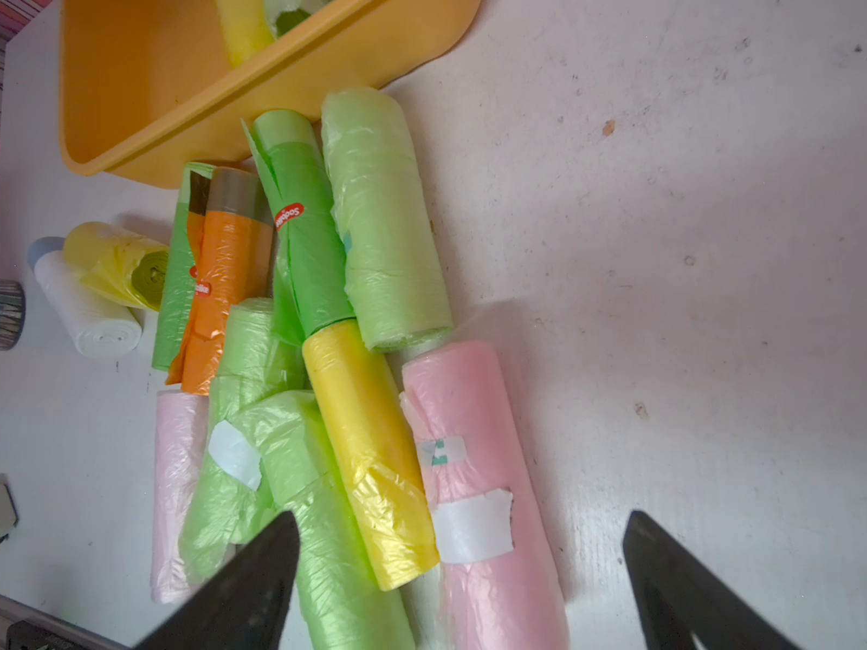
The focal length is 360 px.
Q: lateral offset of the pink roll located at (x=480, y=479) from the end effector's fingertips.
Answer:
0.8 centimetres right.
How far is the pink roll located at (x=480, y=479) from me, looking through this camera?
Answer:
16.5 centimetres.
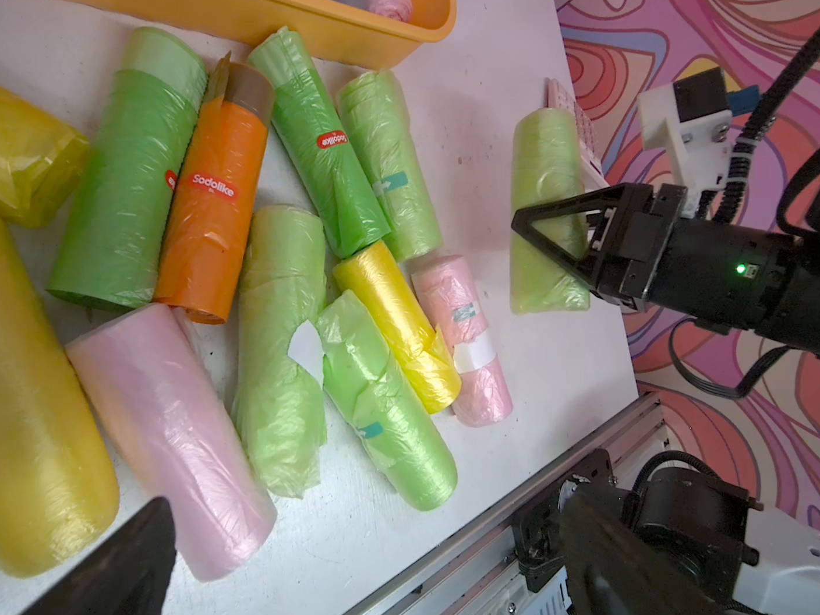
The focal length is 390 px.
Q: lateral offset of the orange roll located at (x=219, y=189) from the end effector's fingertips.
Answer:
8.1 centimetres left.
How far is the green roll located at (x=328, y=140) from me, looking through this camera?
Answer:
27.1 centimetres.
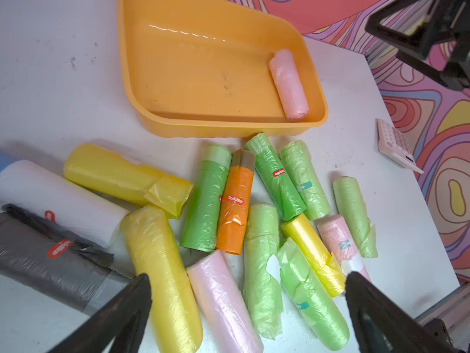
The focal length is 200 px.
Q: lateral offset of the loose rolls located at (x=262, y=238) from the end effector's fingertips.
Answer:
2.4 centimetres right.
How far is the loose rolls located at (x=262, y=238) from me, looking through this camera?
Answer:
27.8 centimetres.
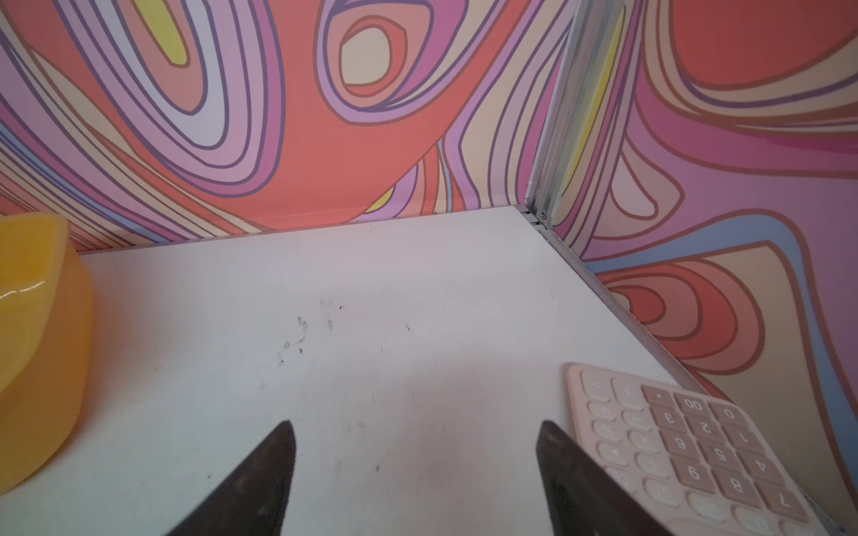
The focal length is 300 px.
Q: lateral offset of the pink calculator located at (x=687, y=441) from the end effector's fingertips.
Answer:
17.5 centimetres right.
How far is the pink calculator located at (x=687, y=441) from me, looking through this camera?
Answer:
19.3 centimetres.
